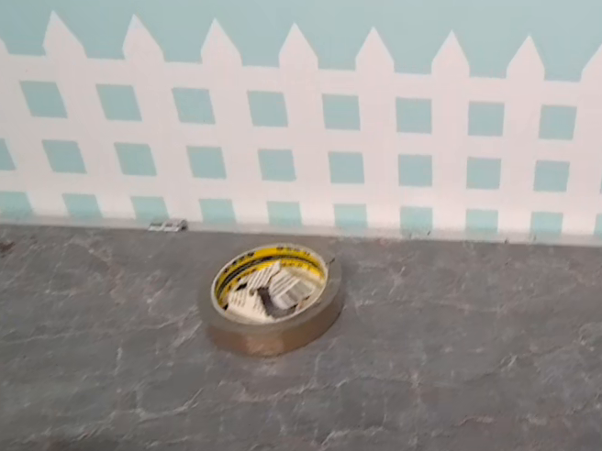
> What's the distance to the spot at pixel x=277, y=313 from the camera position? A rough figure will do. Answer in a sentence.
It's roughly 0.47 m from the lens.
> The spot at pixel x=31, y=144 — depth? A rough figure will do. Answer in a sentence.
Its depth is about 0.63 m.
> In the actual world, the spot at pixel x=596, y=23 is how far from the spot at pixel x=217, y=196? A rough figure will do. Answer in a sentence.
I get 0.36 m.
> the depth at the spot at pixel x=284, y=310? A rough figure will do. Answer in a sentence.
It's about 0.47 m away.
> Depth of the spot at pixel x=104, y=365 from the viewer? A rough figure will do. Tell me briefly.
0.48 m.
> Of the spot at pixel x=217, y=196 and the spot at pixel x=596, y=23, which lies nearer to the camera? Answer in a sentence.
I'd say the spot at pixel x=596, y=23.
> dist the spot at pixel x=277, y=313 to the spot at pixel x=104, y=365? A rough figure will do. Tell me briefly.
Roughly 0.11 m.
